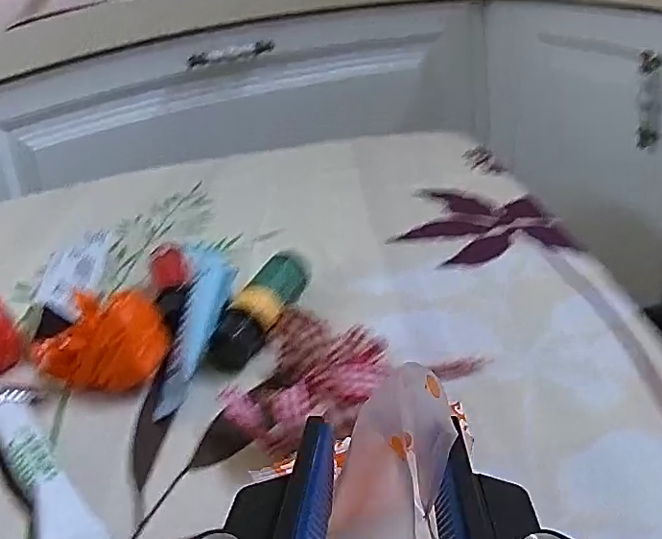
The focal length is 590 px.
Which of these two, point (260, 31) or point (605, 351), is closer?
point (605, 351)

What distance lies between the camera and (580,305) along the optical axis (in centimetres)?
26.0

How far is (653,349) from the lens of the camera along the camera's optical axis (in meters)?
0.222

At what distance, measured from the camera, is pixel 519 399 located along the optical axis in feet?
0.692

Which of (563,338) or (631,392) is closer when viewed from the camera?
(631,392)

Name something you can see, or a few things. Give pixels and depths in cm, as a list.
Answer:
- orange bag (105, 343): 23.4 cm
- blue tube (196, 324): 24.9 cm
- pink patterned wrapper (325, 381): 19.3 cm
- floral tablecloth (575, 439): 18.7 cm
- dark bottle (258, 305): 25.9 cm
- white tube (47, 477): 18.6 cm

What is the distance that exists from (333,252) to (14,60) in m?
0.584

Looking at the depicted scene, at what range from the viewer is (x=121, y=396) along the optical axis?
0.243 meters

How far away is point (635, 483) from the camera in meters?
0.164

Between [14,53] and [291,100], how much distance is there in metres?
0.396

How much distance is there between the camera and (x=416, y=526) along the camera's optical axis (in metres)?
0.101

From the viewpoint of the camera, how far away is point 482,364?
232 millimetres

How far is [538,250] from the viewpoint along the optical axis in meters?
0.311

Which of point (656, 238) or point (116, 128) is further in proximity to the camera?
point (116, 128)

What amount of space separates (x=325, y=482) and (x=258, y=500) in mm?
13

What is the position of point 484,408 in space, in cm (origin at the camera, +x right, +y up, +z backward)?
(5.6, -5.1, -20.9)

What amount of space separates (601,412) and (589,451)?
0.83 inches

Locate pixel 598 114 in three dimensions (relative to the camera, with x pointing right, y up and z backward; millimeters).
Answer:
(347, 207, -704)
